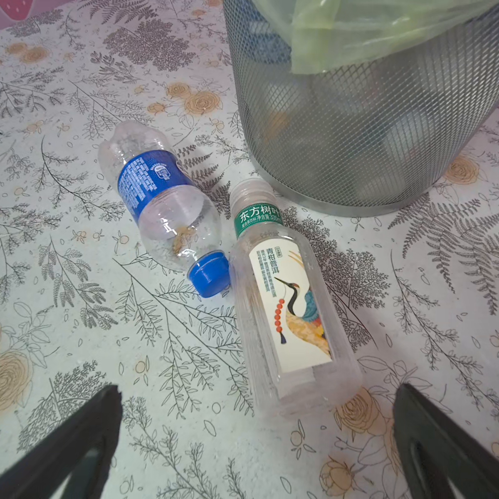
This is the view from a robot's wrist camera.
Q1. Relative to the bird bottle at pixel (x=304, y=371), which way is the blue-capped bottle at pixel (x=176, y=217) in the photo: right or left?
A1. left

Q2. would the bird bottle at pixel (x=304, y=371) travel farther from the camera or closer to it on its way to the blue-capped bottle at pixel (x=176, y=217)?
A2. farther

